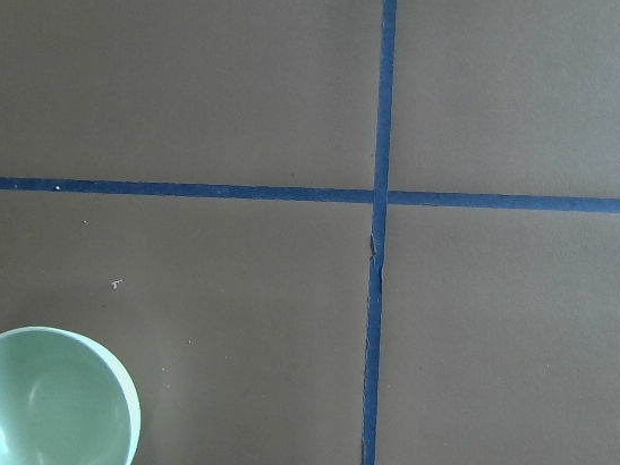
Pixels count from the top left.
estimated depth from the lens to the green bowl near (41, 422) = 0.392 m
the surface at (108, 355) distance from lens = 0.362 m
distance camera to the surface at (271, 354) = 0.391 m
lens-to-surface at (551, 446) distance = 0.370 m
